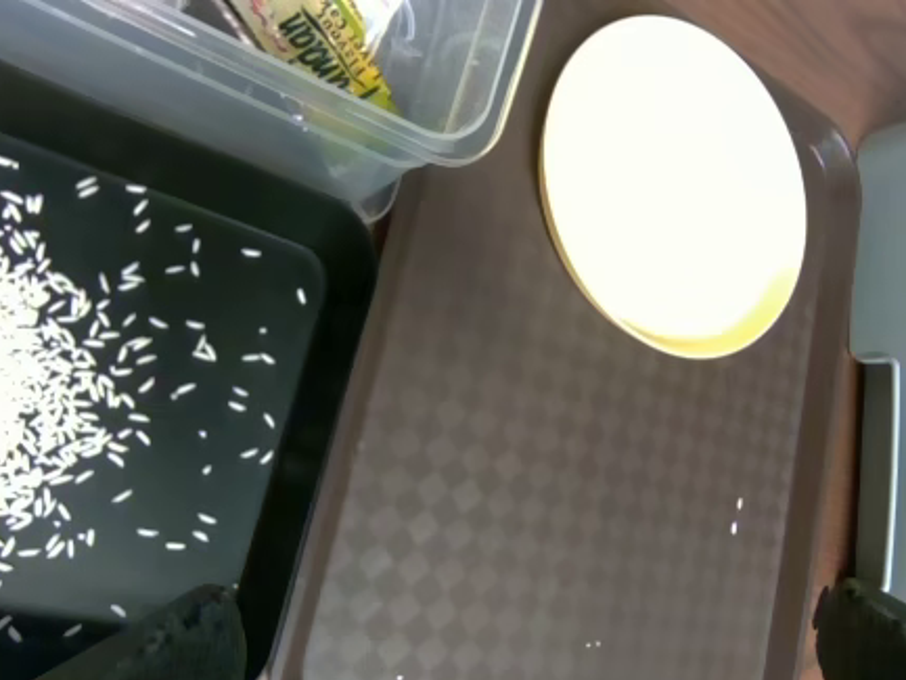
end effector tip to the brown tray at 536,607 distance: 0.246 metres.
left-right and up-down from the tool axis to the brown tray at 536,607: Right 0.005 metres, then down 0.172 metres.
